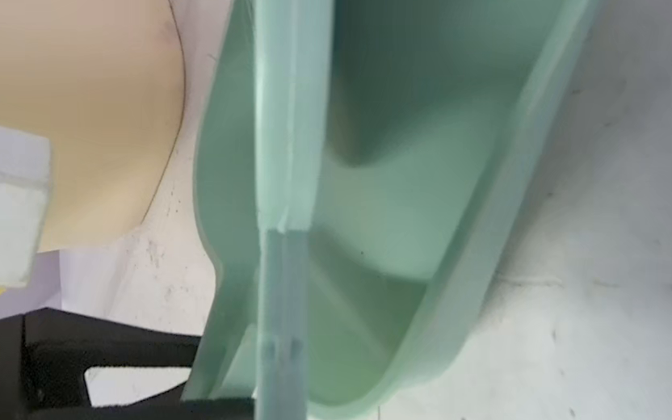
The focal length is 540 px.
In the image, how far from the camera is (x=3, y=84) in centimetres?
23.7

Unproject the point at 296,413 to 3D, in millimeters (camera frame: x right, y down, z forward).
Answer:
(-7, 29, 86)

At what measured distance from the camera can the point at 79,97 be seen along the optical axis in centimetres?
26.1

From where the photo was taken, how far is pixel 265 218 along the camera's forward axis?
0.285 feet

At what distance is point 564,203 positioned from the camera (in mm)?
128

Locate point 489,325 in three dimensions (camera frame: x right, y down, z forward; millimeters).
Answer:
(38, 27, 147)

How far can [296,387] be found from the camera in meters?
0.087

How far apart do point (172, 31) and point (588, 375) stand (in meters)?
0.259

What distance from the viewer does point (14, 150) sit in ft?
0.407

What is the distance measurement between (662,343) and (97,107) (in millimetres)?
253

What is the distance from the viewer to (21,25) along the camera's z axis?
9.60 inches

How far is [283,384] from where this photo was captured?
8.7cm

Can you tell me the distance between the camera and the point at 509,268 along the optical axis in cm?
14.1

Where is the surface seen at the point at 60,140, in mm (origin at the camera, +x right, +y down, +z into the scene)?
(-143, -34, 265)
